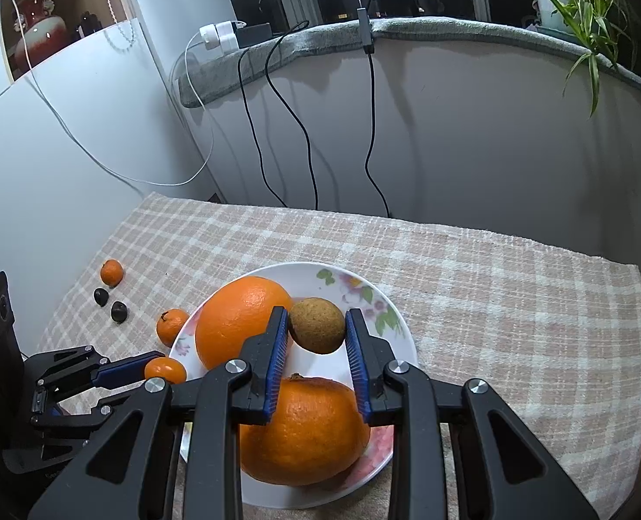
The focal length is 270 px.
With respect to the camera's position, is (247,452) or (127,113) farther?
(127,113)

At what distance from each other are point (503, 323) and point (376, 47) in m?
0.350

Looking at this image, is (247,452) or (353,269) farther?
(353,269)

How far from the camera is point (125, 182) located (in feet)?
1.389

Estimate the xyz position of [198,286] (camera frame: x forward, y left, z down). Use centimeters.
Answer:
(26.7, 13.1, 3.0)

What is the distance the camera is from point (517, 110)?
24.1cm

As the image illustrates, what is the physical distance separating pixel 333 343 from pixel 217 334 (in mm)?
77

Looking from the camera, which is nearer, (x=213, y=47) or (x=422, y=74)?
(x=422, y=74)

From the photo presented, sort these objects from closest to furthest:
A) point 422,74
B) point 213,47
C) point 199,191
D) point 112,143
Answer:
point 422,74 → point 213,47 → point 112,143 → point 199,191

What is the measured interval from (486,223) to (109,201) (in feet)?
2.336

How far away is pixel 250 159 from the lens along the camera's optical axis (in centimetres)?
53.1

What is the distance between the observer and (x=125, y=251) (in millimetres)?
355

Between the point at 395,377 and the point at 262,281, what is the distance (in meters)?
0.118

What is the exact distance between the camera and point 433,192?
1.353 ft

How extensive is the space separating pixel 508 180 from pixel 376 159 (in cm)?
22.3

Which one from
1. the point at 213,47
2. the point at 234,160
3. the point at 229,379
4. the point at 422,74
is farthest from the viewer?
the point at 234,160

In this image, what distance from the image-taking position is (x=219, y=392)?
6.6 cm

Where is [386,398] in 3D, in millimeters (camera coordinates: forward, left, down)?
(71, -20, 42)

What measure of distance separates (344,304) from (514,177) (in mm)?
345

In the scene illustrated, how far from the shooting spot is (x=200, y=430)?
5.1 centimetres

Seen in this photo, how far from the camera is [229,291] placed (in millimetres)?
164

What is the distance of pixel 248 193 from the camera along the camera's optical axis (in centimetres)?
62.1

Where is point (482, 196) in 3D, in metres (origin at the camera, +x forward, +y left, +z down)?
(0.372, -0.266, -0.100)
